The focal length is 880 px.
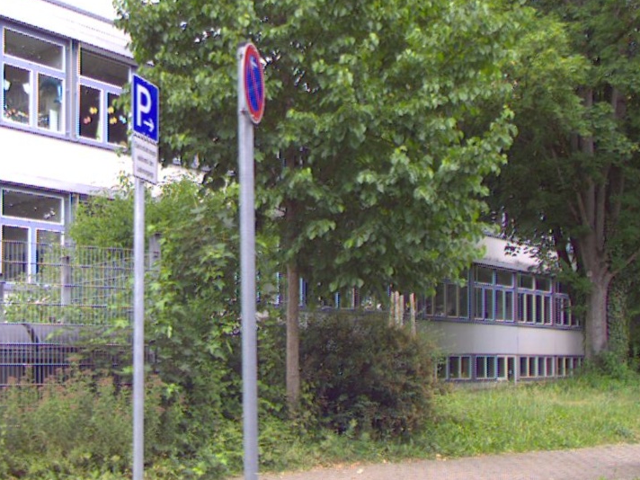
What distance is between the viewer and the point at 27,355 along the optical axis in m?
8.80

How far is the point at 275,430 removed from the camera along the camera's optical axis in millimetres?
9835

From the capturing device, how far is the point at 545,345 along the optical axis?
48.7 m

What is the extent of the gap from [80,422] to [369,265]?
3.76 m

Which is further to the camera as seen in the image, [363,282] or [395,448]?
[395,448]

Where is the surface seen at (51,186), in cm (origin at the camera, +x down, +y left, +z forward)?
(-138, 678, 2198)

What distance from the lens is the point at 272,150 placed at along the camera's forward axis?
10.7 m

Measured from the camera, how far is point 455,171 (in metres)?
9.09

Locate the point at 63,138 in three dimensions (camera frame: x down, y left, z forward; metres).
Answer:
(-2.59, 6.60, 22.50)

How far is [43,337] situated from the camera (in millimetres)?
8517

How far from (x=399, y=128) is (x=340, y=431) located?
11.2 feet

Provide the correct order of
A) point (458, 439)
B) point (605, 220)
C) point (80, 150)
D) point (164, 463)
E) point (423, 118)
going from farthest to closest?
1. point (605, 220)
2. point (80, 150)
3. point (458, 439)
4. point (423, 118)
5. point (164, 463)

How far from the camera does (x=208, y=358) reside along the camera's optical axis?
408 inches

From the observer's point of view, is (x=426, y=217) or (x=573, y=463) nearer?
(x=426, y=217)

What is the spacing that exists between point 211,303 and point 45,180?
37.1 ft

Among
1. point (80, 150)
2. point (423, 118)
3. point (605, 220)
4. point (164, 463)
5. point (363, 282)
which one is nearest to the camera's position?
point (164, 463)

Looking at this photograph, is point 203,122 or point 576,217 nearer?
point 203,122

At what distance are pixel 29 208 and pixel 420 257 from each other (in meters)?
15.6

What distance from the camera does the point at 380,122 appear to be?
30.6 ft

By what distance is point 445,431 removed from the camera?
38.5 ft

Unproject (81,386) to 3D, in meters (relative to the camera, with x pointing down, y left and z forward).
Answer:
(1.32, 2.22, 8.06)

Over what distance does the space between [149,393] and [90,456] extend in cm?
84

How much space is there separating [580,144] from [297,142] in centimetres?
1562
